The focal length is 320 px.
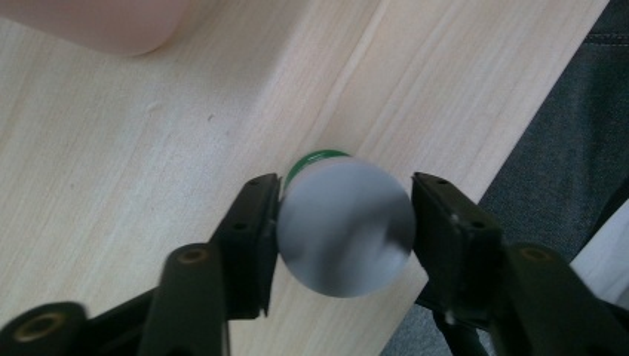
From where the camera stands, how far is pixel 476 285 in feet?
0.241

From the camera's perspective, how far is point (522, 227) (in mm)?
221

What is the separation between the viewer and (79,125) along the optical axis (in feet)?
0.433

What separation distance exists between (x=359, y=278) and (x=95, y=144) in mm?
120

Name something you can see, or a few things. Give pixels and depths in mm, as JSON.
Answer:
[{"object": "pink box", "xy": [112, 25], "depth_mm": 100}, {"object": "small round bottle", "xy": [344, 230], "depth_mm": 90}]

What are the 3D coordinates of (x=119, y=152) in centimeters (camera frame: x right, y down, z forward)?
(-8.2, -1.1, 13.5)

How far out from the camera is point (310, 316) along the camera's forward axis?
0.154 metres

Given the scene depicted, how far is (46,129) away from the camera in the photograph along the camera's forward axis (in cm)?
13.1

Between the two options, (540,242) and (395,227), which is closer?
(395,227)

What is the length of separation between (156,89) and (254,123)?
0.139ft

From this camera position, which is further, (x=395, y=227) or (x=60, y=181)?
(x=60, y=181)

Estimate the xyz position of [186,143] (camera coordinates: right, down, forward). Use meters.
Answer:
(-0.054, -0.015, 0.136)

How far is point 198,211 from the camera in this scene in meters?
0.141

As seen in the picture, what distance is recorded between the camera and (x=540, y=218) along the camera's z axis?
0.219 m

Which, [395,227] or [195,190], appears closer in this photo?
[395,227]

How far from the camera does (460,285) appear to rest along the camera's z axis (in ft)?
0.241

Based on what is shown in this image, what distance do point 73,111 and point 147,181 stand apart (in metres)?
0.040

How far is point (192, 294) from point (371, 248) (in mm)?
50
